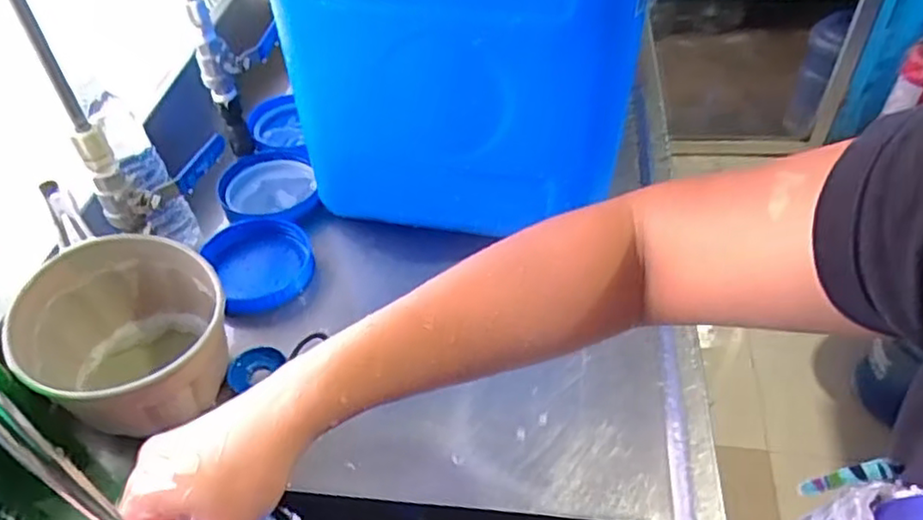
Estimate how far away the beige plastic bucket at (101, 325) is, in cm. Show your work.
Opposite edges: (1, 337), (227, 337)
Real size ≈ 20.2 cm
Size in the image = 227 − 1 = 226 px
Focal length ≈ 660 px
Depth = focal length × real size ÷ size in the image = 660 × 20.2 ÷ 226 = 59.0 cm
